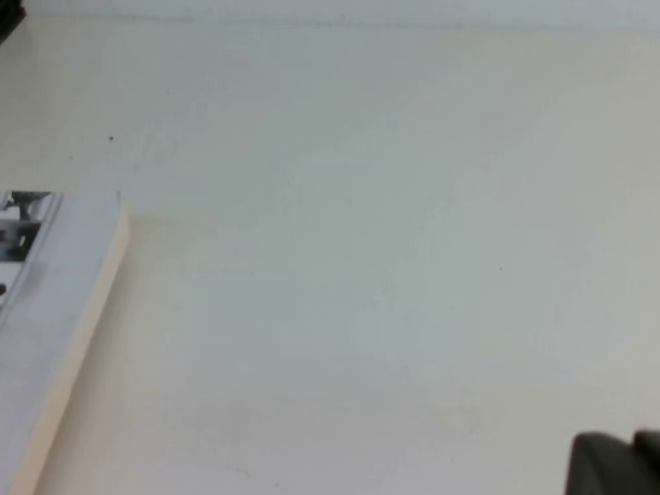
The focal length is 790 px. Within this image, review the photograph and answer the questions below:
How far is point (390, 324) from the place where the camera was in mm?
343

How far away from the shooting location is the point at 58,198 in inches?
14.76

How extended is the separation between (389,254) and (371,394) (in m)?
0.09

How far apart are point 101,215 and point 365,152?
152 mm

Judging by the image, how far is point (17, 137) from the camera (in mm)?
452

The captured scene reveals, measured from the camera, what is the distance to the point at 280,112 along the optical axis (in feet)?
1.57

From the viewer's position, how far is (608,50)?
1.802 feet

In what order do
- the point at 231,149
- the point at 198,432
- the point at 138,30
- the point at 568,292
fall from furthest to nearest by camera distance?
the point at 138,30 → the point at 231,149 → the point at 568,292 → the point at 198,432

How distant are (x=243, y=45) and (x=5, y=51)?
6.19 inches

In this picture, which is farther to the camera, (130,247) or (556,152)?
(556,152)

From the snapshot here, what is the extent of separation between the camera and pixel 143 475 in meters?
0.28

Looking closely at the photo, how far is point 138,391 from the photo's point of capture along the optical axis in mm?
311

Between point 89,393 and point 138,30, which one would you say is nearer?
point 89,393

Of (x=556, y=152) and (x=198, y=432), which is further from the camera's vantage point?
(x=556, y=152)

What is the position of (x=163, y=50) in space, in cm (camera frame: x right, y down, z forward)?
(-11.1, -13.1, 53.7)

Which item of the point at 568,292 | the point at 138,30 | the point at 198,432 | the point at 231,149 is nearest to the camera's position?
the point at 198,432

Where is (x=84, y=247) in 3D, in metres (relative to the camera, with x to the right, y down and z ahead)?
(-0.109, 0.000, 0.352)

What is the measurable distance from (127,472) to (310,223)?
15.9 cm

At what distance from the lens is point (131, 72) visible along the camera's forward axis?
1.683 feet

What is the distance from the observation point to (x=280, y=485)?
0.28 meters

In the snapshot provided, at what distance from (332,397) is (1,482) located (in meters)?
0.12

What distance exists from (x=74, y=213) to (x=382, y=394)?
16.8 centimetres

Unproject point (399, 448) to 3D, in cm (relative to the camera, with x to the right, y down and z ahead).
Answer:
(2.6, 7.5, 29.4)
